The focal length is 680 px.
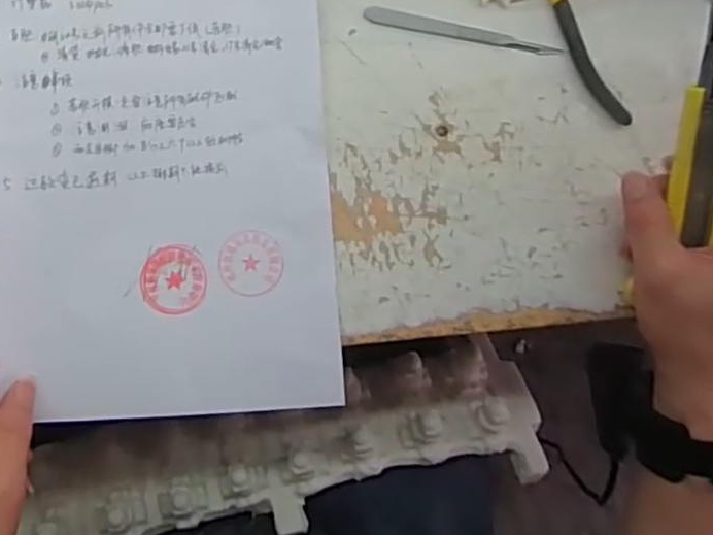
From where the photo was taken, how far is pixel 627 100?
1.573ft

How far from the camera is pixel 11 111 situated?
37.4 cm

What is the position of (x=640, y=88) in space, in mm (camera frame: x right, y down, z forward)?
(187, -123, 480)

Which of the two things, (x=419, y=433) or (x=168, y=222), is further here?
(x=419, y=433)

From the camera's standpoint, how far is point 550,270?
1.506 feet

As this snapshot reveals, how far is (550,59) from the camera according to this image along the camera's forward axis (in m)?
0.469

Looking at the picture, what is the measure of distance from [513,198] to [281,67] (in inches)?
6.83

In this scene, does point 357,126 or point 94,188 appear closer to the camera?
point 94,188

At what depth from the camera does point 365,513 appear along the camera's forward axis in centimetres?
60.2

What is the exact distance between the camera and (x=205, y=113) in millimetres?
419

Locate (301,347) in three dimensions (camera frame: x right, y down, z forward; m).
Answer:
(-0.036, 0.048, 0.428)

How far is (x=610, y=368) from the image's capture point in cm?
50.6

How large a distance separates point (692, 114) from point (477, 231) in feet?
0.442

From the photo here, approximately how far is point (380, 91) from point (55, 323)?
256 mm

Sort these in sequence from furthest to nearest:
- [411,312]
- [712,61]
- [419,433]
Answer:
1. [419,433]
2. [411,312]
3. [712,61]

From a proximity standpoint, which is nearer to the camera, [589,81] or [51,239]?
[51,239]

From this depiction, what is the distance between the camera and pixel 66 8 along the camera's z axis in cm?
38.1

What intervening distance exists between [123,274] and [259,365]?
0.102 m

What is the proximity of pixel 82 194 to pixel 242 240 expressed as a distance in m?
0.104

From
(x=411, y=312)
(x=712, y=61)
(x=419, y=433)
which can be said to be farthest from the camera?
(x=419, y=433)

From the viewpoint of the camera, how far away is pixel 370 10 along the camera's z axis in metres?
0.448

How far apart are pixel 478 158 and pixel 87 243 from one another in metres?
0.259

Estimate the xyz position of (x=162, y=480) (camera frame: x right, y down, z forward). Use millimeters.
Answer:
(-167, 178, 582)
